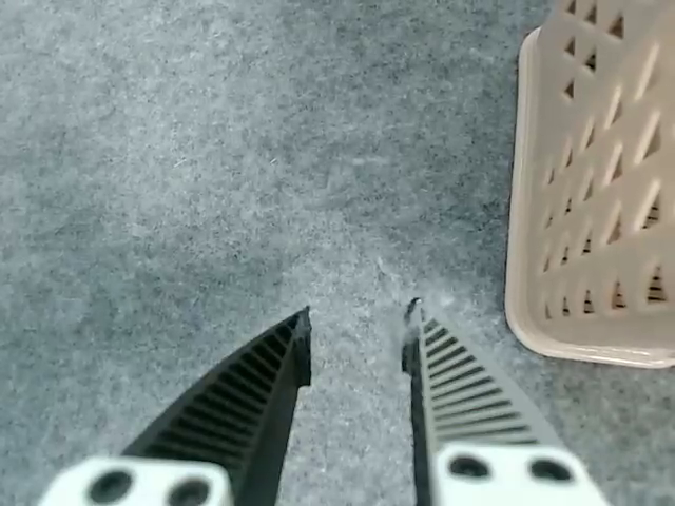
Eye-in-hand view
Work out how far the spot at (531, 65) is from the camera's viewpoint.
20.2 cm.
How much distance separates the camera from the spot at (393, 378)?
18.9 cm.
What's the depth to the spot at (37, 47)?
23.0 cm.
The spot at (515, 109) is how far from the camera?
20.8 cm.
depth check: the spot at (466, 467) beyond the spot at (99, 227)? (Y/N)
N.
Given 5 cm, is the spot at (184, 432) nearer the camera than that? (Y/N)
N.
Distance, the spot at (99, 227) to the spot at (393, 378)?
14.2 cm.
